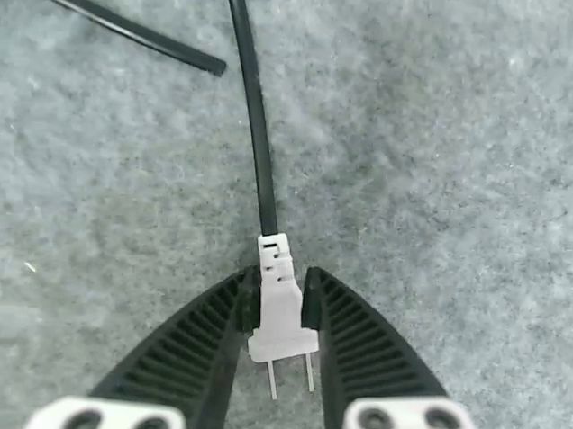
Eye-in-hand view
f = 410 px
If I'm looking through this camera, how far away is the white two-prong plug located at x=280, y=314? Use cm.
13.1 cm
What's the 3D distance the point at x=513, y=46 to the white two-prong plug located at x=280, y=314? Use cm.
14.3 cm
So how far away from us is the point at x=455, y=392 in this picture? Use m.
0.156 m
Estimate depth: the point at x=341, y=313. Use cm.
10.5 cm
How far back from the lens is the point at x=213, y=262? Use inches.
5.3 in
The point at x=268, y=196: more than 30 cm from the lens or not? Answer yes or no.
no
